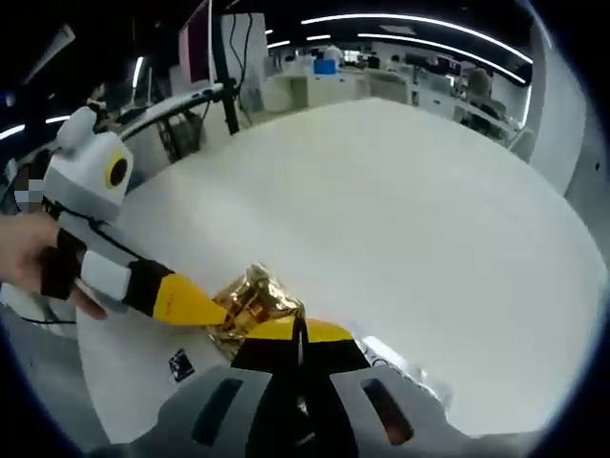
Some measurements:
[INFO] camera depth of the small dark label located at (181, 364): 111 millimetres
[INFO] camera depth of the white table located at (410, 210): 211 millimetres
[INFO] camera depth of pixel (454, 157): 315 millimetres
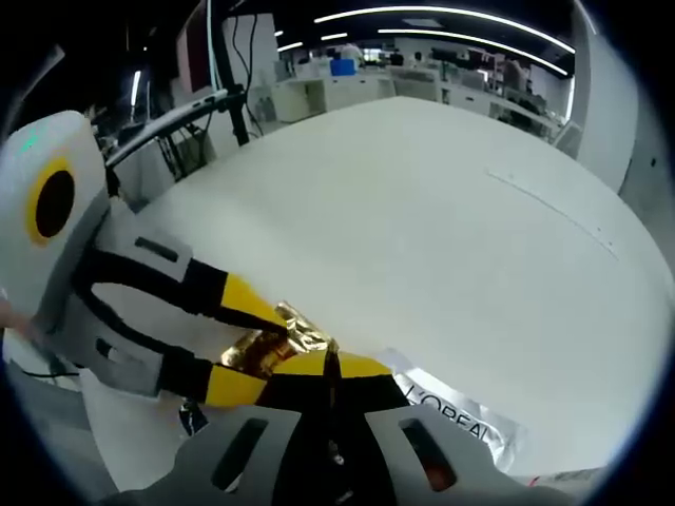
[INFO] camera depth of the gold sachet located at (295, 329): 137 millimetres
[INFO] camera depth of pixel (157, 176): 1111 millimetres
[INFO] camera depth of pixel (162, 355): 70 millimetres
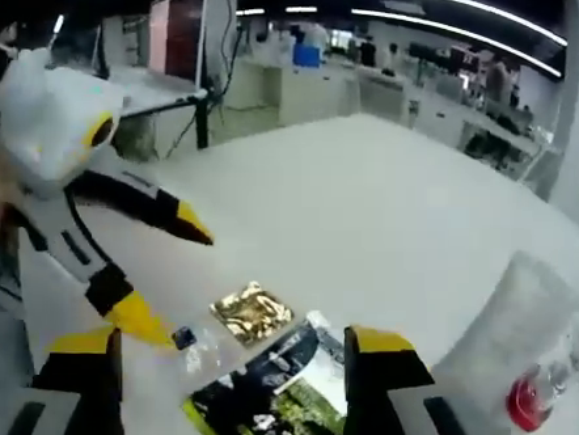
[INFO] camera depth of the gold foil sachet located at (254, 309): 275 millimetres
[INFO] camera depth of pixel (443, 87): 3395 millimetres
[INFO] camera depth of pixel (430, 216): 470 millimetres
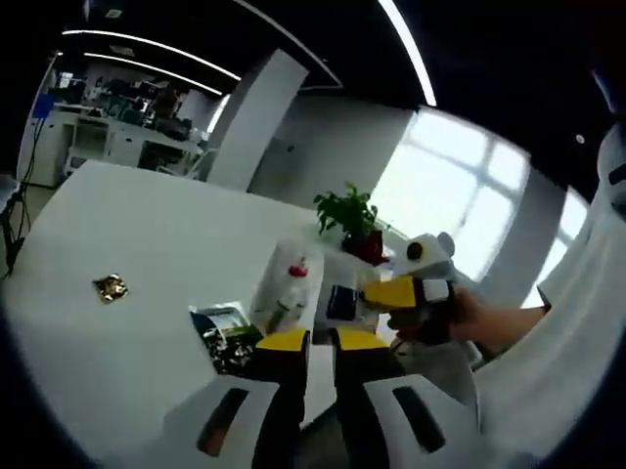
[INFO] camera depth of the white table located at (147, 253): 353 millimetres
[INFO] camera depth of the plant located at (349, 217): 1079 millimetres
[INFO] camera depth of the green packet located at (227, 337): 300 millimetres
